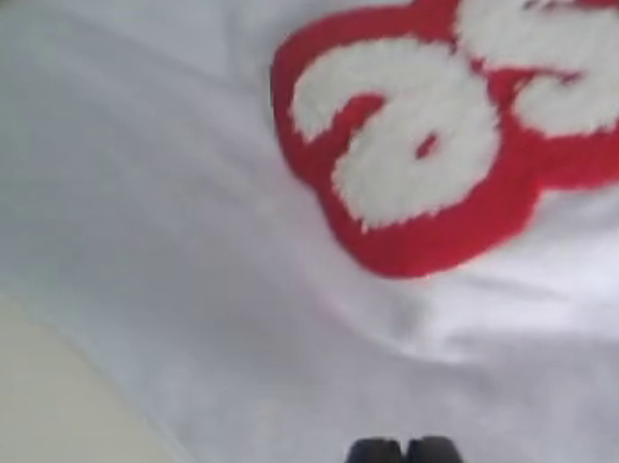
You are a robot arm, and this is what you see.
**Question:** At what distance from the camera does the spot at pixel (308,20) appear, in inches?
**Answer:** Roughly 9 inches

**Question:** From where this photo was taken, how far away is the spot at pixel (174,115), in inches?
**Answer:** Roughly 10 inches

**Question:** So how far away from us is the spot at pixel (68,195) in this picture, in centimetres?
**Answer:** Roughly 26 centimetres

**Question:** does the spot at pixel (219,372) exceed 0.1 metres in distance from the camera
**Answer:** Yes

